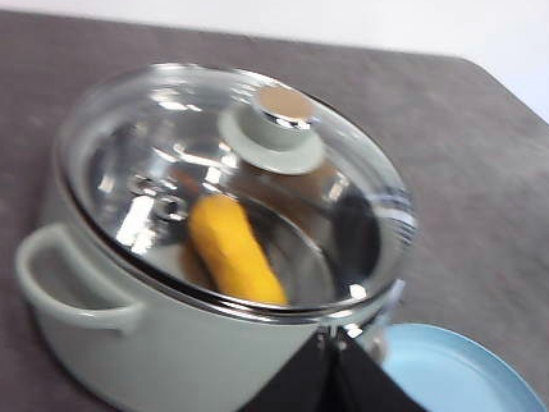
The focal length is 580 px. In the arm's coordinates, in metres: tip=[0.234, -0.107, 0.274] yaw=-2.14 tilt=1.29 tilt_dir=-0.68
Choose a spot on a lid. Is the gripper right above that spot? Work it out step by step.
Lid: at (247, 164)
Where the gripper would land: below the image
Gap right in the image ≈ -0.017 m
Gap up in the image ≈ 0.241 m
Image right, in the arm's axes = (cos(yaw), sin(yaw)) = (cos(-2.14), sin(-2.14)) = (-0.539, -0.842)
Image up, in the arm's axes = (-sin(yaw), cos(yaw)) = (0.842, -0.539)
Move = gap right * image right + gap up * image up = -0.017 * (-0.539, -0.842) + 0.241 * (0.842, -0.539) = (0.212, -0.116) m
New position = tip + move = (0.234, -0.107) + (0.212, -0.116) = (0.446, -0.223) m
Distance to move = sqrt(0.212^2 + (-0.116)^2) = 0.242 m
Lined up (within 0.02 m)? 0.242 >= 0.02, so no
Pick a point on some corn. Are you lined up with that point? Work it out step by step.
Corn: at (237, 251)
Where the gripper would land: below the image
Gap right in the image ≈ -0.006 m
Gap up in the image ≈ 0.232 m
Image right, in the arm's axes = (cos(yaw), sin(yaw)) = (cos(-2.14), sin(-2.14)) = (-0.539, -0.842)
Image up, in the arm's axes = (-sin(yaw), cos(yaw)) = (0.842, -0.539)
Move = gap right * image right + gap up * image up = -0.006 * (-0.539, -0.842) + 0.232 * (0.842, -0.539) = (0.199, -0.120) m
New position = tip + move = (0.234, -0.107) + (0.199, -0.120) = (0.433, -0.227) m
Distance to move = sqrt(0.199^2 + (-0.120)^2) = 0.232 m
Lined up (within 0.02 m)? 0.232 >= 0.02, so no
